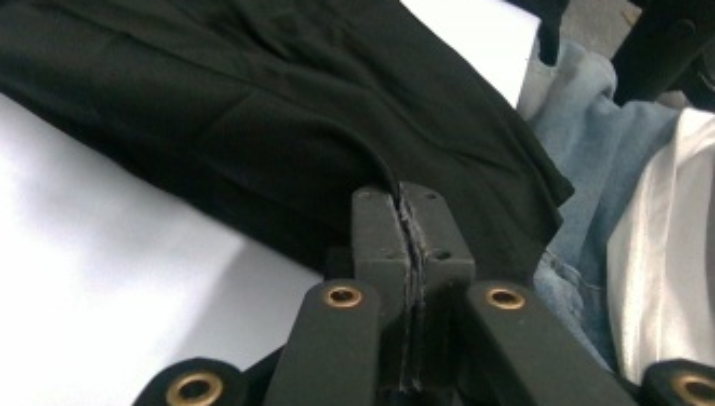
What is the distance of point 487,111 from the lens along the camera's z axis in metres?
0.189

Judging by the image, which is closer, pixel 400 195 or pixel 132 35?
pixel 400 195

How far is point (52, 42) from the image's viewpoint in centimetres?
14.0

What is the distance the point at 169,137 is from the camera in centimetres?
13.4

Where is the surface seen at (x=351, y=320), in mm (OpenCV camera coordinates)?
(-1, 17, 68)

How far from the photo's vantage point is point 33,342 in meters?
0.124

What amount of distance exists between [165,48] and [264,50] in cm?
3.5

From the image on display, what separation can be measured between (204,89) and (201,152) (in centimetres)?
1.8

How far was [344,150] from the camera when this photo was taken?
12.8cm

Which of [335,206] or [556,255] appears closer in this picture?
[335,206]

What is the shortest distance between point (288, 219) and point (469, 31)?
136 mm

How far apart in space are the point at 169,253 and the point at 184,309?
19 mm

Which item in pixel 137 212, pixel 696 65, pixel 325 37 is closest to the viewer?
pixel 137 212

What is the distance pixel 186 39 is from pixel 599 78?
30.3cm

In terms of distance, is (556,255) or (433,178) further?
(556,255)

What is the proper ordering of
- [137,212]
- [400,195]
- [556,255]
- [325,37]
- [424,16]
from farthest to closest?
[556,255], [424,16], [325,37], [137,212], [400,195]

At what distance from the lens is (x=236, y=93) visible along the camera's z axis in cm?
12.9

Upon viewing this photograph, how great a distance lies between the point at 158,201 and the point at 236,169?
3.2cm

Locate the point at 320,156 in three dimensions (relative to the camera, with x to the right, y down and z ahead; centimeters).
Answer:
(-1.0, -1.3, 13.1)

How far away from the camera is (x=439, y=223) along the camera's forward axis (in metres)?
0.096

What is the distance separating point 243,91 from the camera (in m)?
0.130

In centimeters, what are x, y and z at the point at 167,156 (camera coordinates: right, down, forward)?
(-5.8, -1.4, 14.2)

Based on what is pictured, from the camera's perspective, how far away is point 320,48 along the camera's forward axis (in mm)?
173
